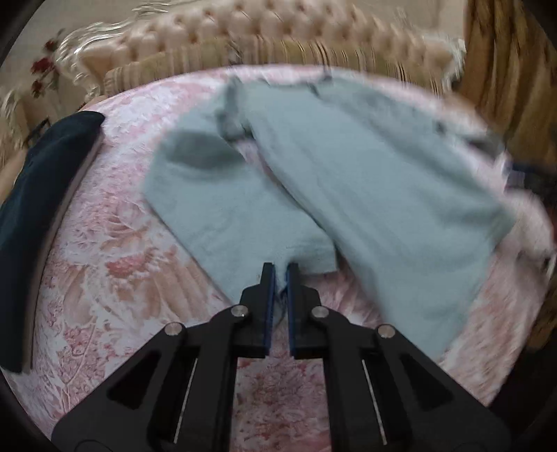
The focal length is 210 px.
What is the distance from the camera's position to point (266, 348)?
0.219 ft

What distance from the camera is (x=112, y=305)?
117 millimetres

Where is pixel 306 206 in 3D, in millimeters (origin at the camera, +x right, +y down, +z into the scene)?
(20, -8, 171)

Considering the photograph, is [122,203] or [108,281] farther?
[122,203]

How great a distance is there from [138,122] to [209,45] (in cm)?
54.9

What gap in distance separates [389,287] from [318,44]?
0.980 metres

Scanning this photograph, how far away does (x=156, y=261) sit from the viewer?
145 mm

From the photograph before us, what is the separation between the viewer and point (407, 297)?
0.129 m

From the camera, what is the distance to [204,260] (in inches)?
5.78

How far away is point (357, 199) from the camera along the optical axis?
0.579ft

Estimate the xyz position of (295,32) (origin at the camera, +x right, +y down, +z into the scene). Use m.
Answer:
(0.057, -0.785, 0.659)

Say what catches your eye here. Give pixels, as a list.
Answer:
- folded dark navy garment (38,195)
- tan curtain (505,70)

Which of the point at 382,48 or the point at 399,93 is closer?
the point at 399,93

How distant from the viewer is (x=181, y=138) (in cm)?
19.5

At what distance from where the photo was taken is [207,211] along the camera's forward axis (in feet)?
0.561

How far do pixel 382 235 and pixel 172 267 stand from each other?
16.4cm

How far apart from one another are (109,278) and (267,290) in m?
0.139

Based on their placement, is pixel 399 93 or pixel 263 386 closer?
pixel 263 386
